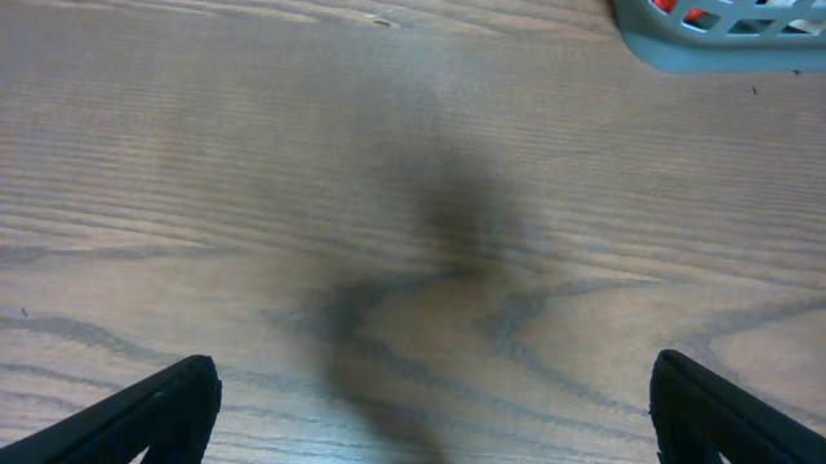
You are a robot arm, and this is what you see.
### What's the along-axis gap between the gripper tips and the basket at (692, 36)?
23.0 cm

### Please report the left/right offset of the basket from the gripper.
18.1 cm right

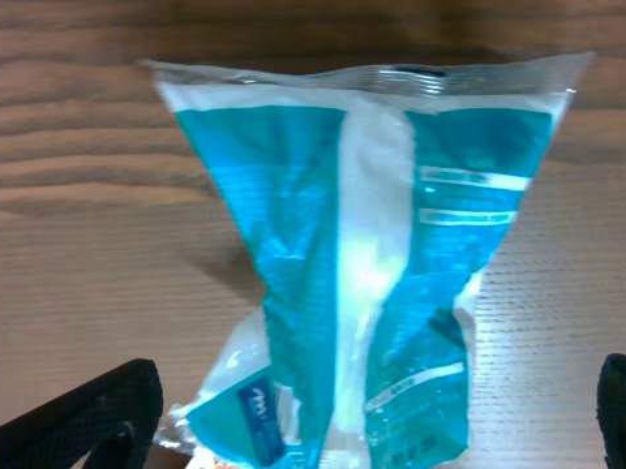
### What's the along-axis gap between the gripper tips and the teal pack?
3.8 cm

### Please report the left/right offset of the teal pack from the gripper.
0.3 cm right

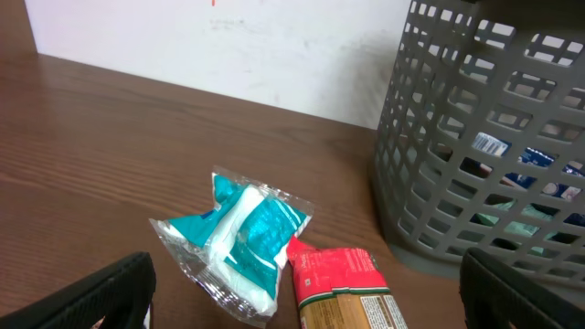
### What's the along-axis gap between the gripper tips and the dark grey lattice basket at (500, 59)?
12.9 cm

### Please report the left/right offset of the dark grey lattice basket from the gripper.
13.3 cm right

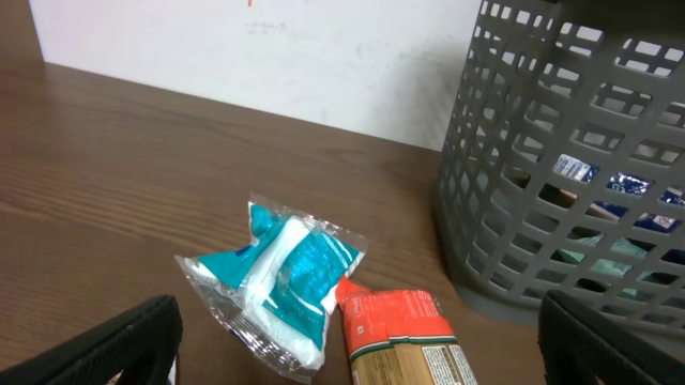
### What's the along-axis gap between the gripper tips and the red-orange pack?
9.0 cm

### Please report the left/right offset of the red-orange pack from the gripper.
4.1 cm right

